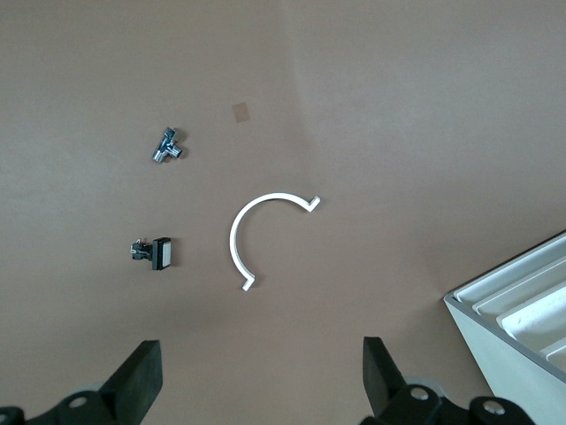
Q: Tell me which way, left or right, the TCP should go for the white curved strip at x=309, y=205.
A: Right
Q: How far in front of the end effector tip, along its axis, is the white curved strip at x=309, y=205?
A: Approx. 41.9 cm
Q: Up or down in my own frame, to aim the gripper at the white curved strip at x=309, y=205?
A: Up
